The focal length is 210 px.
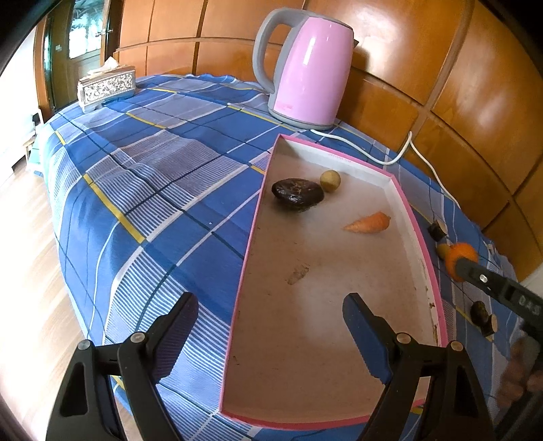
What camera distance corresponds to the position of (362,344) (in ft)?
0.258

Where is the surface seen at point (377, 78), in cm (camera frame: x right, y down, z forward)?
(27.1, -39.7, 35.6)

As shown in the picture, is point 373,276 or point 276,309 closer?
point 276,309

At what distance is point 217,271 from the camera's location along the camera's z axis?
6.19 inches

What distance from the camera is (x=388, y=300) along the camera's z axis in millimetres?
173

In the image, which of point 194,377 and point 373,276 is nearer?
point 194,377

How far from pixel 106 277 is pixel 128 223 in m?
0.055

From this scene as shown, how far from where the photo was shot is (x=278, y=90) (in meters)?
0.329

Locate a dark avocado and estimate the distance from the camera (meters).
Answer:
[297,193], 0.189 meters

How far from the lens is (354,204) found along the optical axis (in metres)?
0.247

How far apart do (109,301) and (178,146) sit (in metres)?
0.220

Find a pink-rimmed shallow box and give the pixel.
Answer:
(253, 217)

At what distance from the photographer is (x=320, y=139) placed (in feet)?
1.147

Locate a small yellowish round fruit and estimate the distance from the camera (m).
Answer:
(330,180), 0.235 m

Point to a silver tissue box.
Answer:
(107, 87)

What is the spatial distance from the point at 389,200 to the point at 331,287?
0.192 m

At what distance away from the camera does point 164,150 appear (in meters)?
0.241

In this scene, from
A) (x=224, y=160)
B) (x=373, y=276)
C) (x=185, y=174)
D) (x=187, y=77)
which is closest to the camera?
(x=373, y=276)

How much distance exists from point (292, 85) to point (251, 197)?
0.864ft

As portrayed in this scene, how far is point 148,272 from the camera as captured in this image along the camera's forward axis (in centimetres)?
14.4

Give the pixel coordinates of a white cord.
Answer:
(421, 156)

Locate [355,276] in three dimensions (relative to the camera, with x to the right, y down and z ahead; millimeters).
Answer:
(80, 38, 181)

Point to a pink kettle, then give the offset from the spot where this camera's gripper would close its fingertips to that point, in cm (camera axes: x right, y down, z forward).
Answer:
(309, 68), offset (7.1, -33.3, 14.5)
